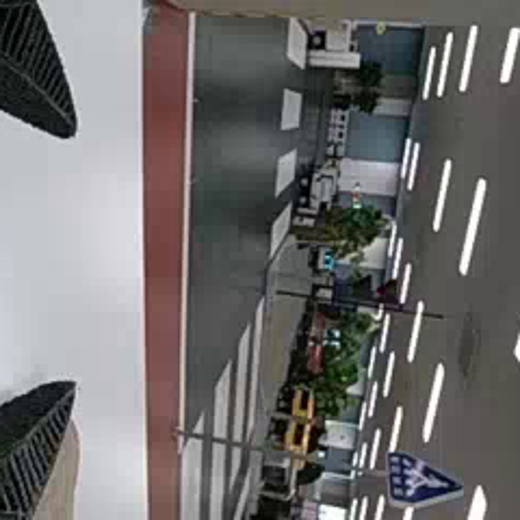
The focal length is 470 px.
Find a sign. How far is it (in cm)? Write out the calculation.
Pixel: (421, 486)
Edge pixels: (388, 481), (458, 481)
Span in the image = 458 - 388 = 70 px
Actual span ≈ 46.8 cm
Distance = focal length × actual span / span in the image = 470 × 46.8 / 70 = 314.2 cm
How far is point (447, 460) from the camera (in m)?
5.848
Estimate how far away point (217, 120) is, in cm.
359.4
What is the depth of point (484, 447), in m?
4.701
